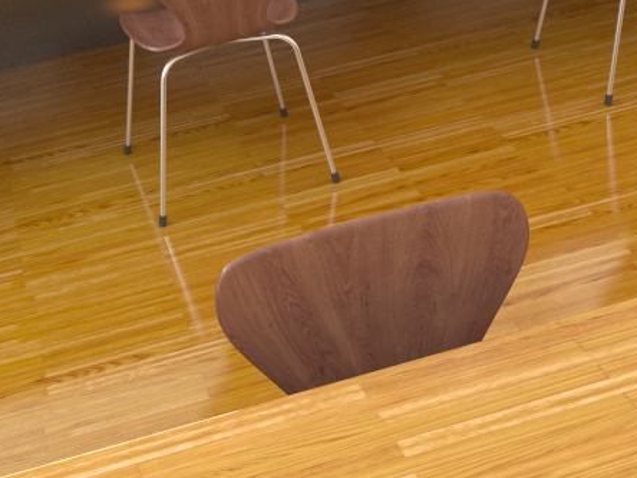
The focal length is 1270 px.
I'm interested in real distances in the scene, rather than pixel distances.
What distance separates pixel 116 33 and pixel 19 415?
5.28 feet

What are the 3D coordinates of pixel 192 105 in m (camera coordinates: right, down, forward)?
(-0.33, -0.35, 3.28)

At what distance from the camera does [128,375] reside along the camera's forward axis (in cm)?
238

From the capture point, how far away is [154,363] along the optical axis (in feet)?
7.88

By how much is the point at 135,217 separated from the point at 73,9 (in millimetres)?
962

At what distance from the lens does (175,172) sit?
2995 mm

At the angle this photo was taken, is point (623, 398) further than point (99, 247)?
No

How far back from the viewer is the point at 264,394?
231 cm

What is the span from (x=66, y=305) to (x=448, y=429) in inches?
55.8

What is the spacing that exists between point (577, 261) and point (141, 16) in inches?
42.8

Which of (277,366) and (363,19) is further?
(363,19)

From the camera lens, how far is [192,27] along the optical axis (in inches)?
103

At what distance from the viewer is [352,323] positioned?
153 cm

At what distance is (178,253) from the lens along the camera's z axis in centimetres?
271

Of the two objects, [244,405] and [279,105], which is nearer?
[244,405]

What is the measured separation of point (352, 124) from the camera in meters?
3.13

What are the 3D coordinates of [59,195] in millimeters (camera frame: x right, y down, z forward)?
(-608, -100, 2946)

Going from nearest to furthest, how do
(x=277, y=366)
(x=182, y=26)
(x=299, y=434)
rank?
(x=299, y=434), (x=277, y=366), (x=182, y=26)

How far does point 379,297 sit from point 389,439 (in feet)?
0.86

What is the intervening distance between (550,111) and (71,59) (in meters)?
1.36

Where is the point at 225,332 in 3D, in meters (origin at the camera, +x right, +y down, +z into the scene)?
(-0.11, 0.11, 1.46)

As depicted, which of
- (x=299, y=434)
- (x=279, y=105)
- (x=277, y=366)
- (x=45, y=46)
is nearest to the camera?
(x=299, y=434)

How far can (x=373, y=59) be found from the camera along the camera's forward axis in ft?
11.2
